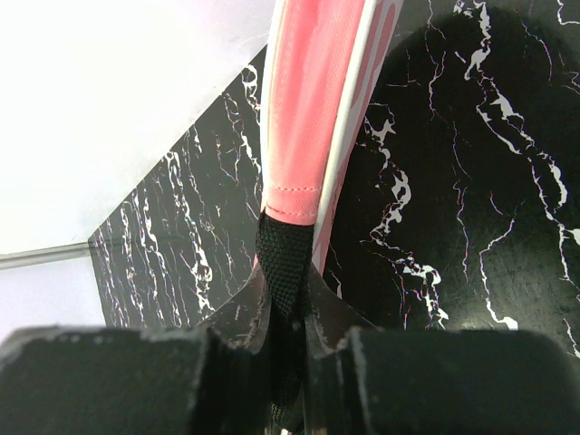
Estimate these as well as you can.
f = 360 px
- the point at (456,259) vs the point at (135,224), which is further away
Return JSON.
- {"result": "point at (135,224)"}
- Is it the point at (62,227) or the point at (527,285) that's closer to the camera? Return JSON.
- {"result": "point at (527,285)"}
- Depth estimate for the point at (461,238), please. Give it in inches. Roughly is fine. Return JSON.
- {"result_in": 10}
- Depth estimate for the point at (367,204), please. Give it in inches. Roughly is fine. Return JSON.
- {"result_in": 12}
- From this vantage point, how far off is the point at (304,134) in inches? Roughly is fine. Return JSON.
- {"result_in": 4}
- Using depth, how far is the point at (461,238) from the point at (62,227) in inches? Roughly is fine. Return JSON.
- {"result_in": 31}
- What's the spatial distance between the point at (304,134) and the point at (135,224) in inches? Roughly is fine. Return JSON.
- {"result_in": 26}
